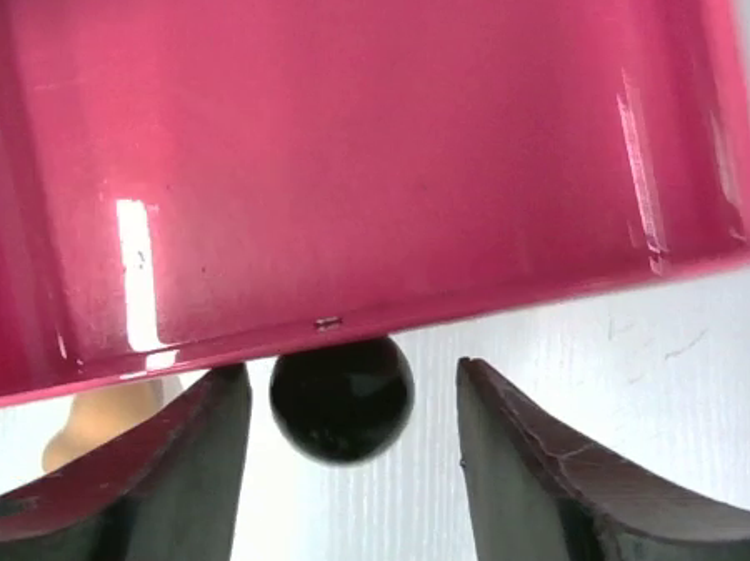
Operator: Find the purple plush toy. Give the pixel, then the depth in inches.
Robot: Not found.
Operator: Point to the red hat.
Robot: Not in view.
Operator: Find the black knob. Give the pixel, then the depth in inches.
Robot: <342, 403>, 5 in
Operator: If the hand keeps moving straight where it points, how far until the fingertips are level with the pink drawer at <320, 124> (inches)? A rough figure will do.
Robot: 2 in.
